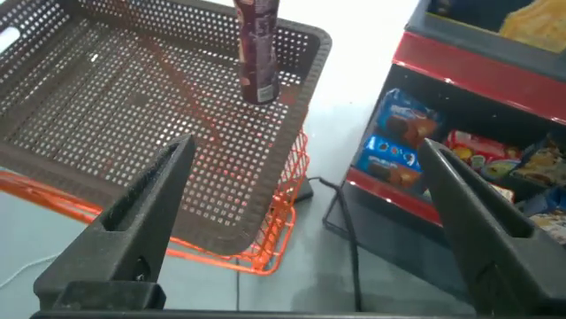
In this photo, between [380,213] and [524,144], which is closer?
[524,144]

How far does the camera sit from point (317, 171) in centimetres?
116.3

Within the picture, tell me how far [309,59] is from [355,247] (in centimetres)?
74.6

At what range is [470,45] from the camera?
1.080 ft

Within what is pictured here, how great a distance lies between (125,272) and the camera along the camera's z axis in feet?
0.24

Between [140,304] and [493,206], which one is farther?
[493,206]

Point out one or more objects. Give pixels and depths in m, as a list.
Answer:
- brown basket (107,105): 0.473 m

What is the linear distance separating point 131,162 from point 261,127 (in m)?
0.20

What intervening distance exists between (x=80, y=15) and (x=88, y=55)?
10.8 cm

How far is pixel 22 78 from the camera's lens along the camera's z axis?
0.50 m

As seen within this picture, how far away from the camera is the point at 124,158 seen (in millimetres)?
432

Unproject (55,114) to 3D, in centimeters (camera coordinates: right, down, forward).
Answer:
(-37.0, -7.8, 46.9)

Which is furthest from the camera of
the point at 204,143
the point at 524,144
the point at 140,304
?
the point at 524,144

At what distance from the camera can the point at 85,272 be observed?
67 millimetres

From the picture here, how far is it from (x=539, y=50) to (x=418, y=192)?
396 millimetres

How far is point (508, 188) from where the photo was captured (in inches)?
24.92

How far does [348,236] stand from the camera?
3.326 ft

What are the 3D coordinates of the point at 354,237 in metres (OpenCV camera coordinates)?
(0.247, 0.255, 1.002)
